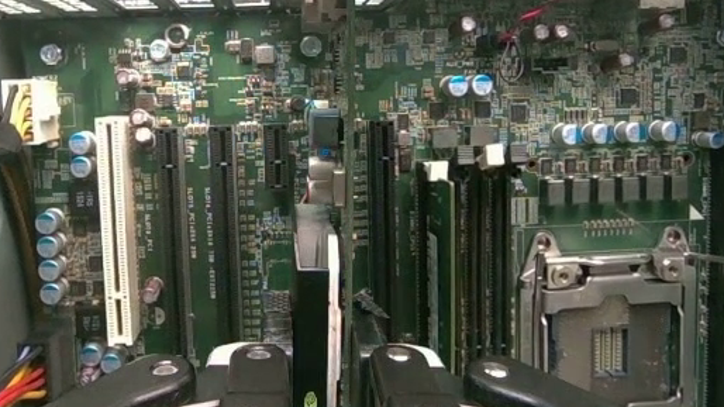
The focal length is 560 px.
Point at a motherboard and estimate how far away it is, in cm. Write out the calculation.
Location: (512, 185)
Opposite edges: (39, 234), (710, 188)
Size in the image = √((710 - 39)² + (234 - 188)²) = 673 px
True size ≈ 27.2 cm
Distance from the camera = focal length · true size / size in the image = 560 · 27.2 / 673 = 22.6 cm
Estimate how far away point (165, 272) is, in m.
0.22
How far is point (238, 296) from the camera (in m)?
0.22
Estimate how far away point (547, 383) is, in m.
0.10
